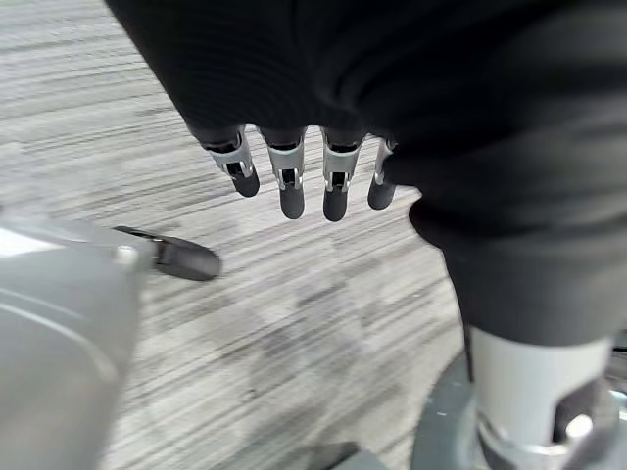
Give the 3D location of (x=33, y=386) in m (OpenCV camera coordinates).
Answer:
(-0.154, 0.072, 0.163)

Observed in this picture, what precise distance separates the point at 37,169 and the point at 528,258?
0.61 metres

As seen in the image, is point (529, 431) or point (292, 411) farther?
point (292, 411)

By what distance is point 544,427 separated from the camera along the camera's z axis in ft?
0.26

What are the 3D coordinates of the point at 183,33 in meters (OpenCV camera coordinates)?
(-0.027, -0.043, 0.060)

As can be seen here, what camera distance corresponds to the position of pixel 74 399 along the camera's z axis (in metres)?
0.18

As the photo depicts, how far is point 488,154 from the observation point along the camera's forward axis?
50 mm

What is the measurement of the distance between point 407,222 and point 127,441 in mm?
653

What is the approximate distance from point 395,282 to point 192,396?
45.0 centimetres

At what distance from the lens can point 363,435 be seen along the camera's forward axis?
25.43 inches

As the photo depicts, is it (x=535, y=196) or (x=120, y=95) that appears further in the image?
(x=120, y=95)

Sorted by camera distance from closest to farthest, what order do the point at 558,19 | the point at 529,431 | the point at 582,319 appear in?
1. the point at 558,19
2. the point at 582,319
3. the point at 529,431

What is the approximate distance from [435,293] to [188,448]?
582 mm

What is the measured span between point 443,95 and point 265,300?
0.55m

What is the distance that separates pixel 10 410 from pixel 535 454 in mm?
226

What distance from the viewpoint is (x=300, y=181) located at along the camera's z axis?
166 mm

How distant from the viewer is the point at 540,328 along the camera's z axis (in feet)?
0.21

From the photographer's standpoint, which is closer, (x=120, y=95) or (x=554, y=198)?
(x=554, y=198)

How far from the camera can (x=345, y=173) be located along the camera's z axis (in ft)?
0.52

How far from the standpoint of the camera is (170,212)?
0.51m

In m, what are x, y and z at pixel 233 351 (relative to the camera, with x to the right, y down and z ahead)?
(-0.156, 0.177, 0.546)

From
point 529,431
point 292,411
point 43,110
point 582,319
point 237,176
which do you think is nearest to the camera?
point 582,319

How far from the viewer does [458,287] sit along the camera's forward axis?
0.263 feet
